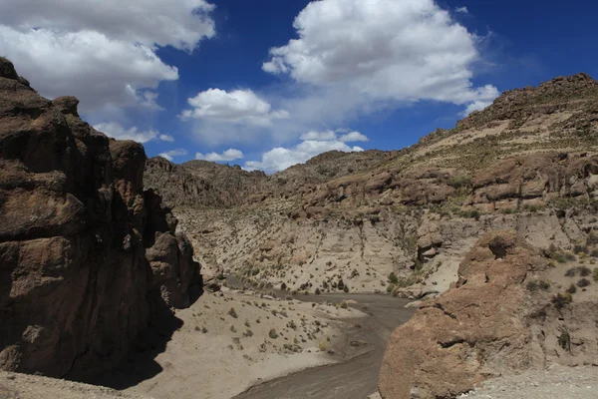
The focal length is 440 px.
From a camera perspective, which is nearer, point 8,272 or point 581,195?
point 8,272

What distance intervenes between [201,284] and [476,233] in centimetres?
2736

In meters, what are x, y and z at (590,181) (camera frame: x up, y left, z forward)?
(1.73, -27.28, 40.84)

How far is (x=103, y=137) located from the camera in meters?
19.1

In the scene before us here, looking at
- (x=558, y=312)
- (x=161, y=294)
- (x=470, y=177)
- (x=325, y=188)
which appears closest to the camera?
(x=558, y=312)

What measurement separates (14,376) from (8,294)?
9.06 feet

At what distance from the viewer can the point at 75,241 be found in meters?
14.9

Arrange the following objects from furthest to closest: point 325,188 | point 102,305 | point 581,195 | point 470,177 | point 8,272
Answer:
point 325,188
point 470,177
point 581,195
point 102,305
point 8,272

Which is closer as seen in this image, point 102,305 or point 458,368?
point 458,368

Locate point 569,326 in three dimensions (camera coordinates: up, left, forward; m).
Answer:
(-2.84, -6.04, 9.74)

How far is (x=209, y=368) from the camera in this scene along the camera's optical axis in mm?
20531

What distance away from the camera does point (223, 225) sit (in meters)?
78.6

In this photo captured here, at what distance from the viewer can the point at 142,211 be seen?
74.5ft

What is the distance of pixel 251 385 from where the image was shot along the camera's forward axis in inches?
797

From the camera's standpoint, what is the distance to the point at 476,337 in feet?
33.8

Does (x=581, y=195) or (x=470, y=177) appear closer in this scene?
(x=581, y=195)

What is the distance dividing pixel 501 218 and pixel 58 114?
38.9 meters

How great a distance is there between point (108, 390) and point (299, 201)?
56.4 meters

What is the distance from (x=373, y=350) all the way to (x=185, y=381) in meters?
11.9

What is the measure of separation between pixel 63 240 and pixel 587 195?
4317 centimetres

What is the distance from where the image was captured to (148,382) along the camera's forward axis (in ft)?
58.3

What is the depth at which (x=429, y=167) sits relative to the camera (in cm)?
5991

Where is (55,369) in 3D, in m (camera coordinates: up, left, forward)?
(-5.50, 7.89, 14.13)
